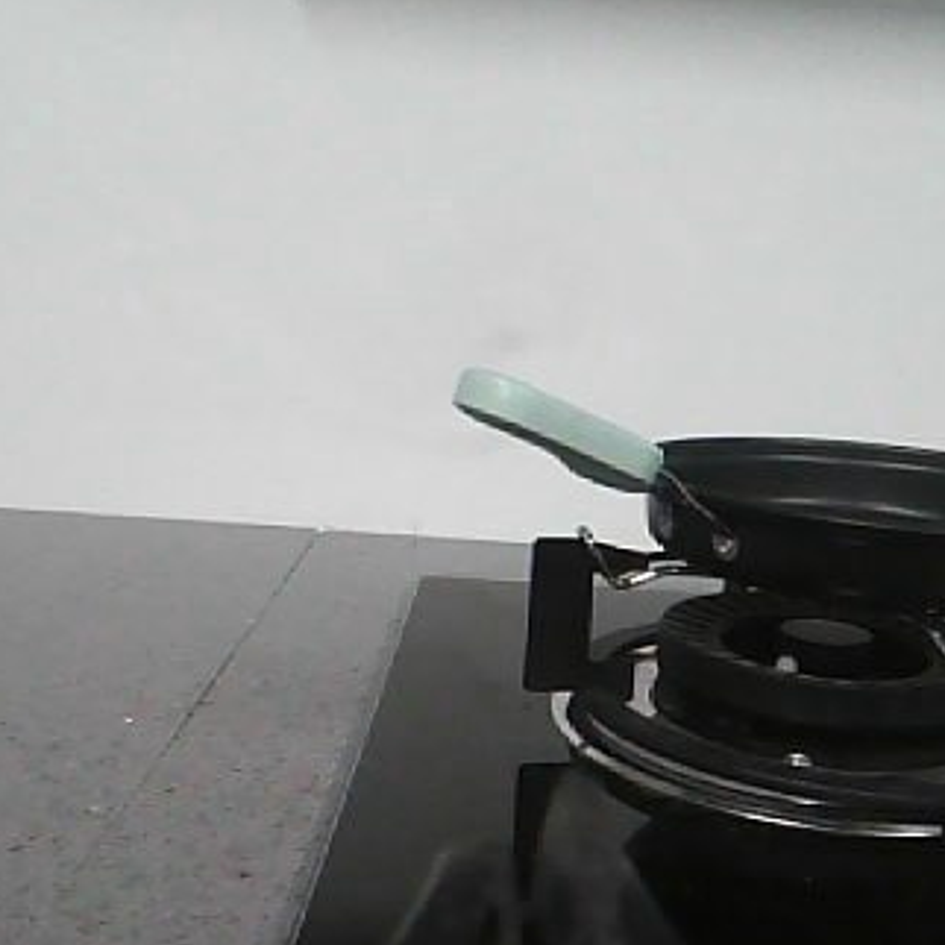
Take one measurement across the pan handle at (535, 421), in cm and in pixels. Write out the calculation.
Actual size ≈ 6.1 cm
Endpoints: (459, 386), (656, 477)
Size in the image = √((656 - 459)² + (477 - 386)²) = 217 px
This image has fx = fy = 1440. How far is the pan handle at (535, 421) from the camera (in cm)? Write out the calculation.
Distance from the camera = focal length · actual size / size in the image = 1440 · 6.1 / 217 = 40.5 cm
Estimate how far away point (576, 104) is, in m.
0.68
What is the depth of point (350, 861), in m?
0.37
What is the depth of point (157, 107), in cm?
67.7
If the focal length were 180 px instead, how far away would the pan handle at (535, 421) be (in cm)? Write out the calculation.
Distance from the camera = focal length · actual size / size in the image = 180 · 6.1 / 217 = 5.1 cm
